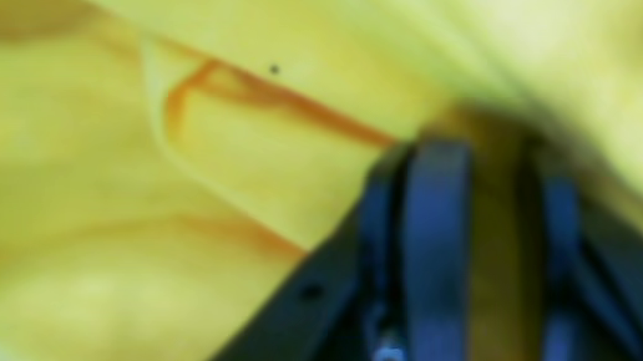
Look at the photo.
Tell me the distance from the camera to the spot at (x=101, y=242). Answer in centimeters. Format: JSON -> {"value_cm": 13}
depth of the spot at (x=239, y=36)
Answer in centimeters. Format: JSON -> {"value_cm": 12}
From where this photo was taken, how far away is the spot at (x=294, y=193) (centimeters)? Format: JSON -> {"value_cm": 12}
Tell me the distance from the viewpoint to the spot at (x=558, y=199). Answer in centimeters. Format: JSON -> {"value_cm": 9}
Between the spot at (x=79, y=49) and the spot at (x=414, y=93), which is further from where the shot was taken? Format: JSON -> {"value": "spot at (x=79, y=49)"}
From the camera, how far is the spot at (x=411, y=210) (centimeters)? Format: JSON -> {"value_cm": 9}
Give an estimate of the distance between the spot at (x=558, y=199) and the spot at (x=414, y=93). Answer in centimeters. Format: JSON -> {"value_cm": 4}
